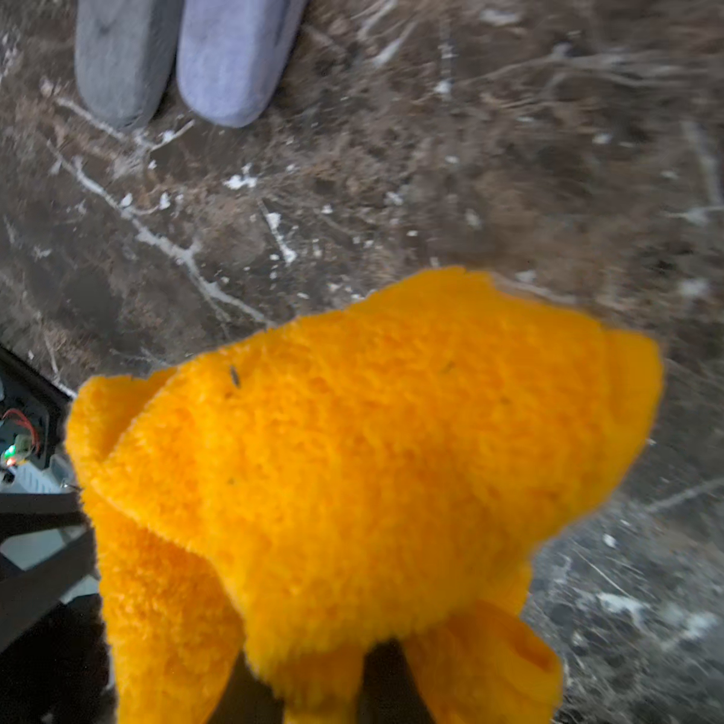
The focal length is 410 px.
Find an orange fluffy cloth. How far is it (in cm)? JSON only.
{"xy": [331, 484], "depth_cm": 6.4}
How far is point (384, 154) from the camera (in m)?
0.213
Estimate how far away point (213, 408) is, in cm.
7.2
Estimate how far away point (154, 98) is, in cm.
25.8
